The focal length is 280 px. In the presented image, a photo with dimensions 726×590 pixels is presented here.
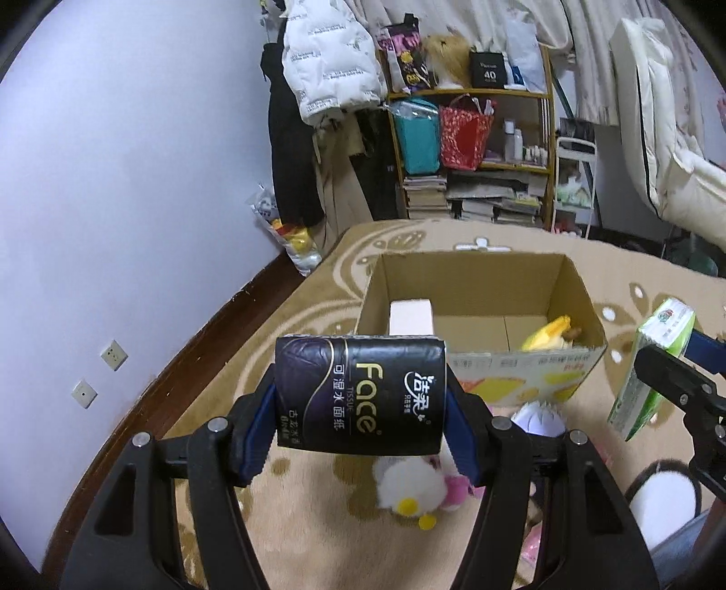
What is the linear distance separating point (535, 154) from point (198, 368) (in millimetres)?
1740

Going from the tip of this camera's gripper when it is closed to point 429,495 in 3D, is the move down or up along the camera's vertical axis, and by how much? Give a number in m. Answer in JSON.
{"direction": "down", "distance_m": 0.136}

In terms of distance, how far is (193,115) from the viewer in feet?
2.62

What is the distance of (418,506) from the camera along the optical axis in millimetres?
183

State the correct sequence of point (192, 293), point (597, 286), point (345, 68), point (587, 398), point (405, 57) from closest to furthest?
point (587, 398)
point (597, 286)
point (345, 68)
point (405, 57)
point (192, 293)

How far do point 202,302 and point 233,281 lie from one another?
0.19 metres

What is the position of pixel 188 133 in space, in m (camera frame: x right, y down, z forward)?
(-0.676, -0.641, 0.812)

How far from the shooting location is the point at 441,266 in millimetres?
335

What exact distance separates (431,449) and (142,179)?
112.4cm

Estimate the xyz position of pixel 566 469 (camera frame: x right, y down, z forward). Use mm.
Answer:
(57, 48, 50)

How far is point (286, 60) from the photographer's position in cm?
67.0

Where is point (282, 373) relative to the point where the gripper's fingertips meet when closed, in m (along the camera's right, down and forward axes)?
(-0.027, -0.007, -0.035)

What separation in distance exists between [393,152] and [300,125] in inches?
17.96

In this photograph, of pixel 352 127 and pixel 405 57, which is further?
pixel 352 127

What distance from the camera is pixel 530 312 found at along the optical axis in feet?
1.14

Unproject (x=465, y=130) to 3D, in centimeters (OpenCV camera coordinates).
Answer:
(40.2, -63.0, 87.2)

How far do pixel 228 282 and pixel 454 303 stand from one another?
1.09 metres

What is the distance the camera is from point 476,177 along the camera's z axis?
1.12 m

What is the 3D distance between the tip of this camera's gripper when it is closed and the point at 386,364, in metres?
0.04

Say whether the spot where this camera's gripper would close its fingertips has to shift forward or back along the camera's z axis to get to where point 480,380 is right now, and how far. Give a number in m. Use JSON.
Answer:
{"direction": "forward", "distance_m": 0.109}

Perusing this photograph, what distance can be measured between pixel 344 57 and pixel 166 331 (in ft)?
3.96

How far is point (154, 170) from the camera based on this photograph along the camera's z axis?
2.450ft

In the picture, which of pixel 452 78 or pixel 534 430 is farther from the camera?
pixel 452 78

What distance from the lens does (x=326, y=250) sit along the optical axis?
4.328ft

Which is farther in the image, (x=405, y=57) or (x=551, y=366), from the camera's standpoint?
(x=405, y=57)

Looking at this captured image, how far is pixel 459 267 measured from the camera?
0.33 meters

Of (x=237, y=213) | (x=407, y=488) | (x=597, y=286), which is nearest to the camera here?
(x=407, y=488)
